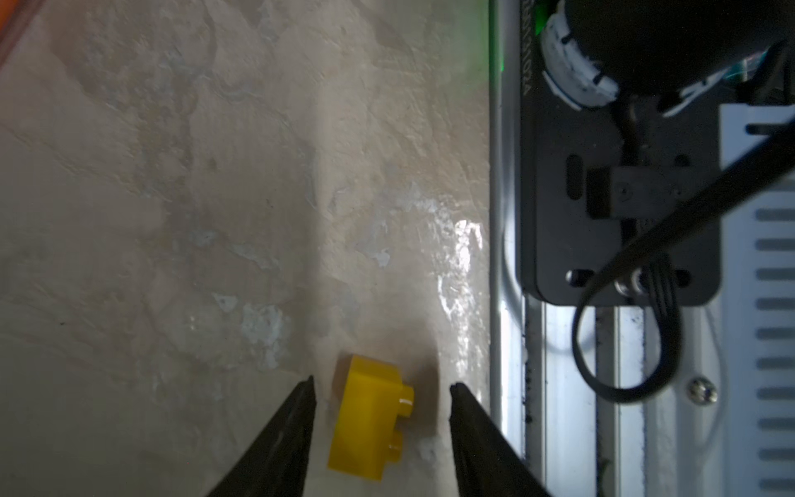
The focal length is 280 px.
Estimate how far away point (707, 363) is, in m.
0.108
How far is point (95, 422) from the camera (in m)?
0.107
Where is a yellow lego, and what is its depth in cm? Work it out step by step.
Position in the image: (377, 397)
Endpoints: (339, 411), (395, 425)
Size in pixels = √((395 - 339)² + (425 - 411)²) = 58 px
Physical size ≈ 1.9 cm
Depth = focal length · physical size / size in pixels = 280 · 1.9 / 58 = 9.2 cm
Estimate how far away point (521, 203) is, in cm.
10.7
